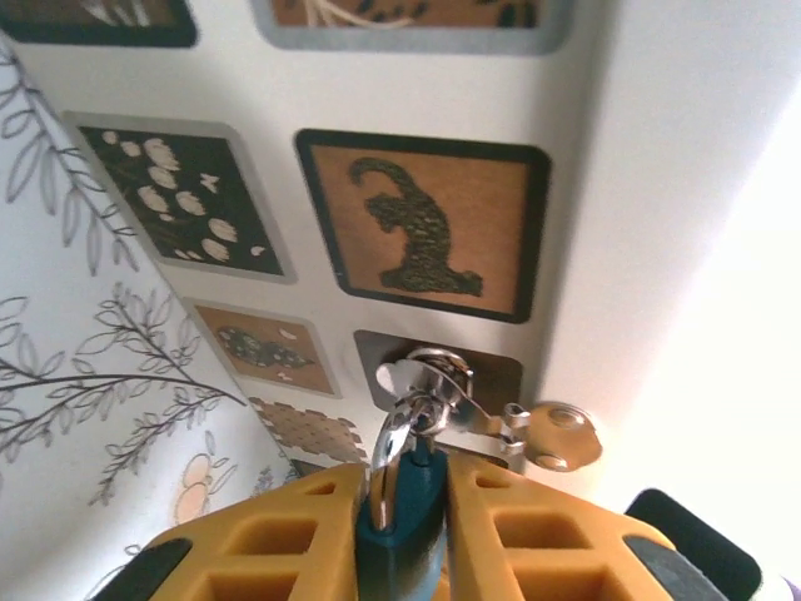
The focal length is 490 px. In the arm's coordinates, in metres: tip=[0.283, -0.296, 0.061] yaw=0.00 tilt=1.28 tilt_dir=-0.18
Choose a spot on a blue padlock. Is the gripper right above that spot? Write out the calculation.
Blue padlock: pixel (403, 507)
Where the gripper would land: (190, 429)
Error right in the picture ≈ -0.013 m (measured in the arm's xy plane; from this camera angle, the point appears right of the landing spot)
Error up in the picture ≈ 0.014 m (measured in the arm's xy plane; from this camera angle, the point appears below the landing spot)
Picture right, in the arm's axes = (cos(yaw), sin(yaw)) = (cos(0.00), sin(0.00)) = (1.000, 0.000)
Picture up, in the arm's axes = (-sin(yaw), cos(yaw)) = (0.000, 1.000)
Move = error right * picture right + error up * picture up = -0.013 * (1.000, 0.000) + 0.014 * (0.000, 1.000) = (-0.013, 0.014) m
New position = tip + move = (0.283, -0.296) + (-0.013, 0.014) = (0.270, -0.282) m
Length of the move = sqrt((-0.013)^2 + 0.014^2) = 0.019 m
Lined up (within 0.02 m)? 0.019 < 0.02, so yes
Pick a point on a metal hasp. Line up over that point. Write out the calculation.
Metal hasp: pixel (432, 376)
Where the gripper would land: (190, 429)
Error right in the picture ≈ 0.004 m
Error up in the picture ≈ 0.025 m
Picture right, in the arm's axes = (cos(yaw), sin(yaw)) = (cos(0.00), sin(0.00)) = (1.000, 0.000)
Picture up, in the arm's axes = (-sin(yaw), cos(yaw)) = (0.000, 1.000)
Move = error right * picture right + error up * picture up = 0.004 * (1.000, 0.000) + 0.025 * (0.000, 1.000) = (0.004, 0.025) m
New position = tip + move = (0.283, -0.296) + (0.004, 0.025) = (0.287, -0.271) m
Length of the move = sqrt(0.004^2 + 0.025^2) = 0.025 m
Lined up to begin with (within 0.02 m)? 0.025 >= 0.02, so no
